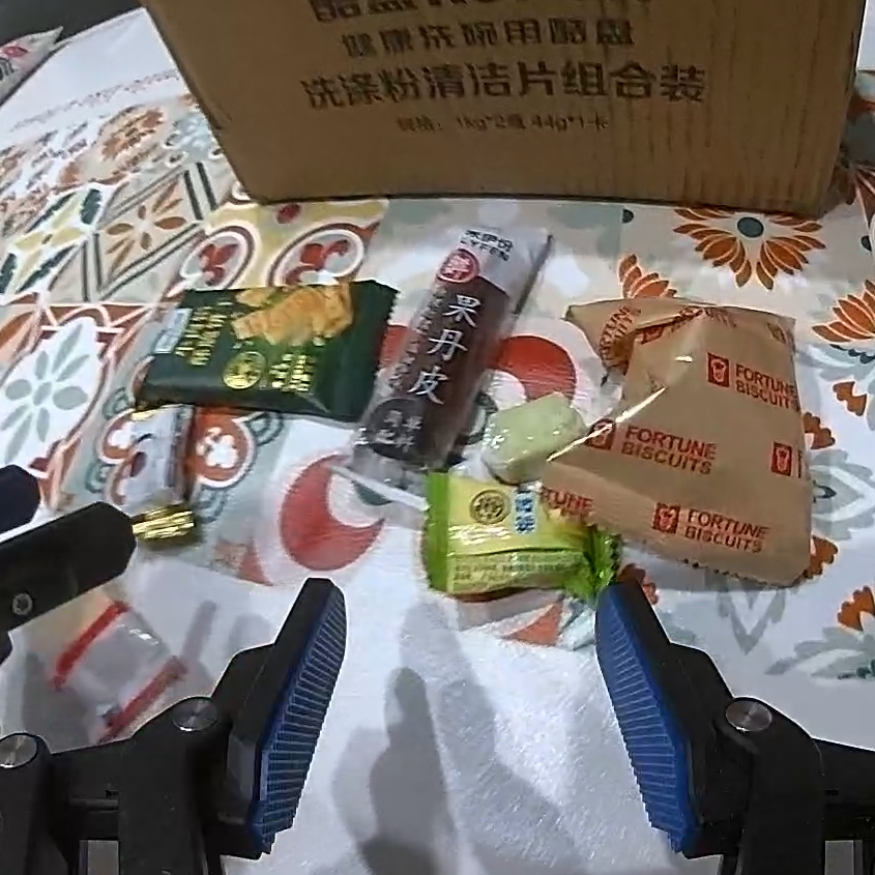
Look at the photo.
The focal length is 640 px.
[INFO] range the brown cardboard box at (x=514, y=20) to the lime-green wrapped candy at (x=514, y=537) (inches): 6
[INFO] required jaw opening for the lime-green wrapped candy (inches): 1
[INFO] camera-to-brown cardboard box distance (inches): 6
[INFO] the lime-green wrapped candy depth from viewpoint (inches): 6
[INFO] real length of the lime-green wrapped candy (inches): 2
